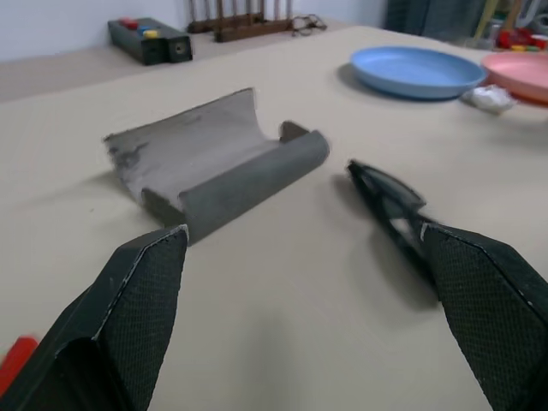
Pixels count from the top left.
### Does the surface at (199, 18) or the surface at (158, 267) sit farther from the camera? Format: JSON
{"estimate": "surface at (199, 18)"}

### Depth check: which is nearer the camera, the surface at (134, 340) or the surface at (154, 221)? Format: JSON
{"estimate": "surface at (134, 340)"}

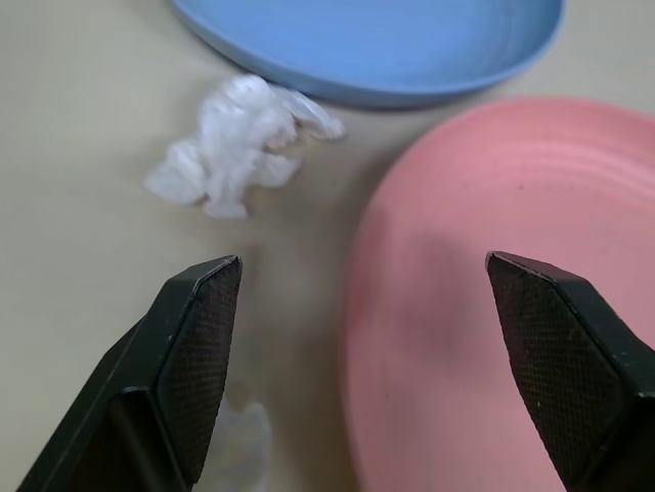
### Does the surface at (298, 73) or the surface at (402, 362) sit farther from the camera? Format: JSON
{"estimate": "surface at (298, 73)"}

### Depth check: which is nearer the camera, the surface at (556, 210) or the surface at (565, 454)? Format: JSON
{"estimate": "surface at (565, 454)"}

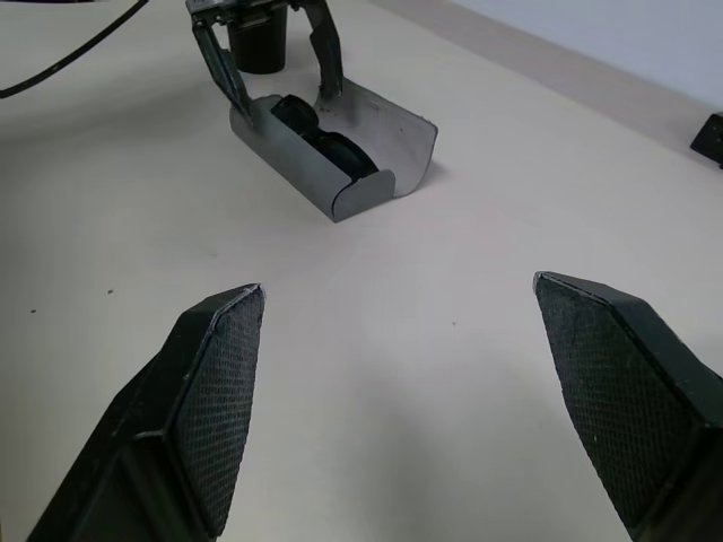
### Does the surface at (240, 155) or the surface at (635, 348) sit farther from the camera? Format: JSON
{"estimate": "surface at (240, 155)"}

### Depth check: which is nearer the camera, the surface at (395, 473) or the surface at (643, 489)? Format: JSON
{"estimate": "surface at (643, 489)"}

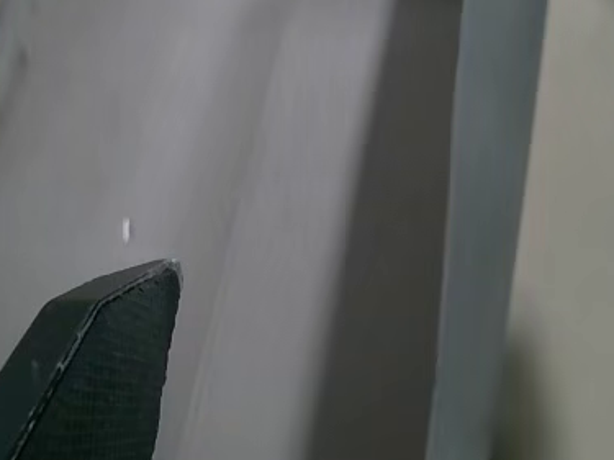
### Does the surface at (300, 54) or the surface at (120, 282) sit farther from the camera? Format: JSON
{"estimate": "surface at (300, 54)"}

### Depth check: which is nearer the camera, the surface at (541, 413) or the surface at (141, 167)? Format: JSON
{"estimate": "surface at (541, 413)"}

